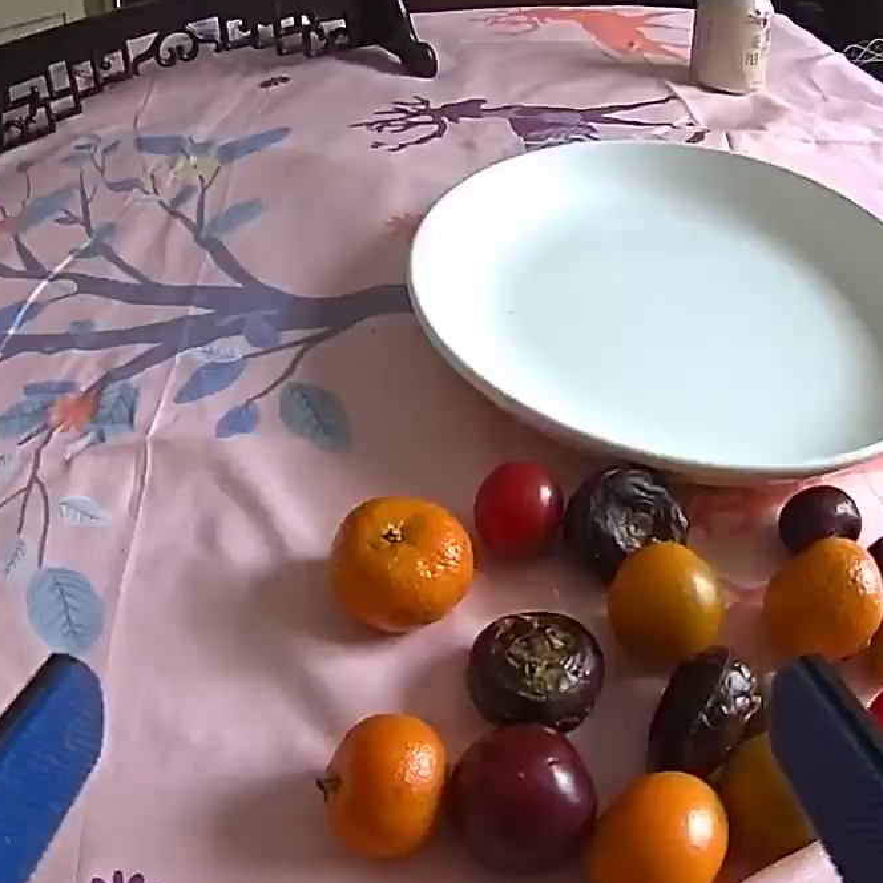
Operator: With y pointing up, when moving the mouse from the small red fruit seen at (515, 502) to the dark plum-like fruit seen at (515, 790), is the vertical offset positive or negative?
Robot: Negative
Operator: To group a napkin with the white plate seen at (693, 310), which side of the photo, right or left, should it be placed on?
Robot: Right
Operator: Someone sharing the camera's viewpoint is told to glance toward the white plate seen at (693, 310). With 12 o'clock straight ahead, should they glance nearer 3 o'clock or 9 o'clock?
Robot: 3 o'clock
